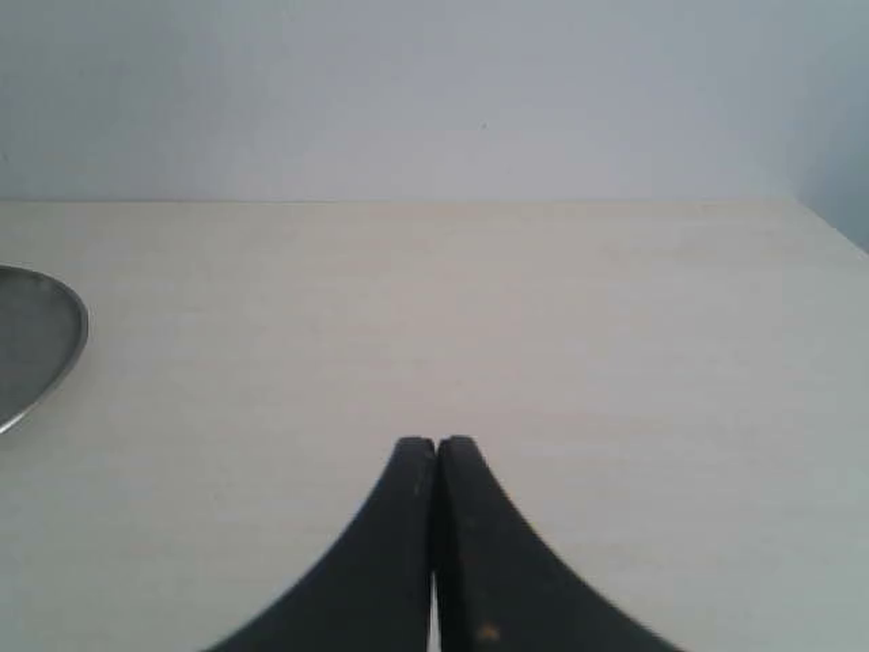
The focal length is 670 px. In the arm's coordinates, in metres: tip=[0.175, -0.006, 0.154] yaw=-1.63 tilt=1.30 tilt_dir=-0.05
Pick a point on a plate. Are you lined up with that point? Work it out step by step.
Plate: pixel (34, 347)
Going straight down, the gripper lands: below the picture
Offset right in the picture ≈ -0.255 m
Offset up in the picture ≈ 0.258 m
Picture right, in the arm's axes = (cos(yaw), sin(yaw)) = (cos(-1.63), sin(-1.63)) = (-0.059, -0.998)
Picture up, in the arm's axes = (-sin(yaw), cos(yaw)) = (0.998, -0.059)
Move = offset right * picture right + offset up * picture up = -0.255 * (-0.059, -0.998) + 0.258 * (0.998, -0.059) = (0.273, 0.239) m
Goal = tip + move = (0.175, -0.006) + (0.273, 0.239) = (0.448, 0.233) m
Distance to move = sqrt(0.273^2 + 0.239^2) = 0.363 m
Lined up (within 0.02 m)? 0.363 >= 0.02, so no
